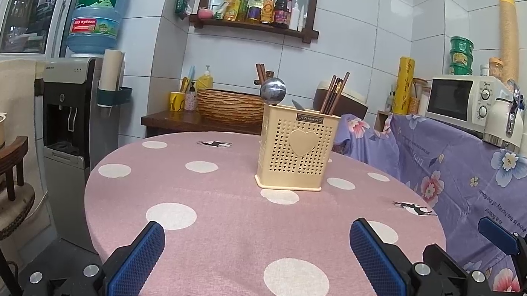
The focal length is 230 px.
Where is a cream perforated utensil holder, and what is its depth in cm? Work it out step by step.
Location: (297, 140)
Opposite edges: (260, 145), (329, 154)
Apparent size = √((329 − 260)² + (154 − 145)²) = 70 px
Real size ≈ 13.6 cm
Distance = focal length × real size / apparent size = 230 × 13.6 / 70 = 44.7 cm
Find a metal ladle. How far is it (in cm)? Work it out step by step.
Location: (272, 89)
Opposite edges: (260, 91), (286, 91)
Apparent size = 286 − 260 = 26 px
Real size ≈ 4.7 cm
Distance = focal length × real size / apparent size = 230 × 4.7 / 26 = 41.6 cm
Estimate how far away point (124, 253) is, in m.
0.08
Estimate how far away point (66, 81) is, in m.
0.67
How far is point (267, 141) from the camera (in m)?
0.41
